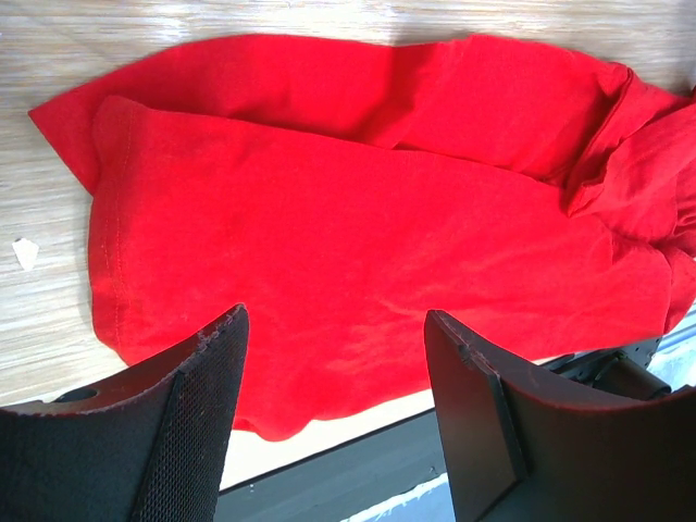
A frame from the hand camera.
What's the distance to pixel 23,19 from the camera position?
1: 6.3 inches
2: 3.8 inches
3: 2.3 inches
1

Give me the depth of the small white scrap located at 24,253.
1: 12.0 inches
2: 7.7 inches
2

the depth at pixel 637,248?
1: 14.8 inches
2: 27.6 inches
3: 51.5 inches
1

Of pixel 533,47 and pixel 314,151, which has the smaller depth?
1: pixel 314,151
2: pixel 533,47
1

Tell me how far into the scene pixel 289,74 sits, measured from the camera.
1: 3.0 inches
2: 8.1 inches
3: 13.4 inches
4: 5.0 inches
2

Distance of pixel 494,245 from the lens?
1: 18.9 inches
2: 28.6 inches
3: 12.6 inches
3

